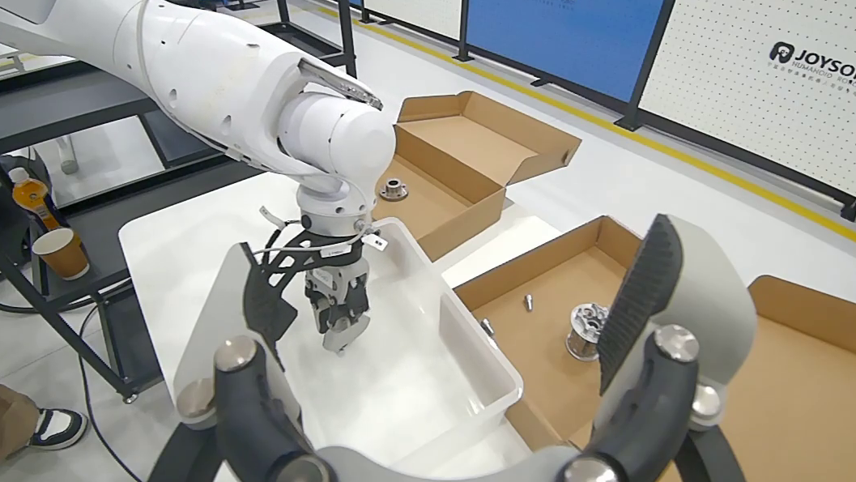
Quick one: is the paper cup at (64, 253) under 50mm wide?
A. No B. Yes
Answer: A
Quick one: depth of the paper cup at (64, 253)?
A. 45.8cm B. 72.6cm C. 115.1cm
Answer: B
